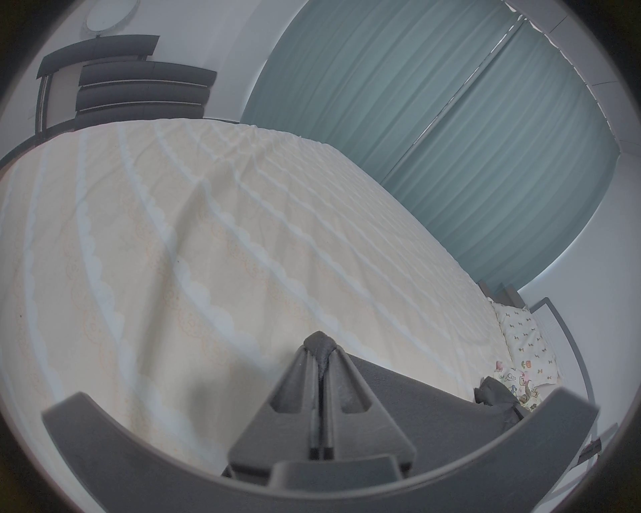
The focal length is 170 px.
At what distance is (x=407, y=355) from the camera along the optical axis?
21.1cm

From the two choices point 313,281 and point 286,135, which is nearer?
point 313,281

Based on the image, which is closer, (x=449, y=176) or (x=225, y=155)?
(x=225, y=155)

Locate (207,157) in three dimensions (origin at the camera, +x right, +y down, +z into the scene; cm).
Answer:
(-20.4, -18.0, 25.3)

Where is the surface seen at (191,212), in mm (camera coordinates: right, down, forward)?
(-139, -48, 158)

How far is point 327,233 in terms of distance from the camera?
0.293 m

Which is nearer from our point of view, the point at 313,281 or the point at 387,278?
the point at 313,281

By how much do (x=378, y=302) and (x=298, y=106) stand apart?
6.270 ft

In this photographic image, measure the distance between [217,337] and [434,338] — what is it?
35.3 centimetres

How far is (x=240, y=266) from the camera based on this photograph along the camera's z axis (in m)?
0.164

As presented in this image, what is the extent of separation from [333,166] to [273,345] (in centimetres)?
68.9

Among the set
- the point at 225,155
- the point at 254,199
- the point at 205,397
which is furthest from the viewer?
the point at 225,155

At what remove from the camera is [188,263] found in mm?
133

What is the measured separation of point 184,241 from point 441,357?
42.2cm

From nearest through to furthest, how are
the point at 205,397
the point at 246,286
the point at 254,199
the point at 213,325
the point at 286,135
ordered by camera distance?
the point at 205,397 < the point at 213,325 < the point at 246,286 < the point at 254,199 < the point at 286,135

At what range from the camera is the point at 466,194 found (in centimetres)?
106.4

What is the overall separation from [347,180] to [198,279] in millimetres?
622

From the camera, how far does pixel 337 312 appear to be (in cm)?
19.7

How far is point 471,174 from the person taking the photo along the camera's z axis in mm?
979

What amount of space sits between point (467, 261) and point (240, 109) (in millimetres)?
3103

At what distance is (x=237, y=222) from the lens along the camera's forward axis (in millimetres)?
196

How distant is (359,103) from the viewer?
1109mm

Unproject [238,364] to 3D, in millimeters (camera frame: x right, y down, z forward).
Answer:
(-61, 82, 110)
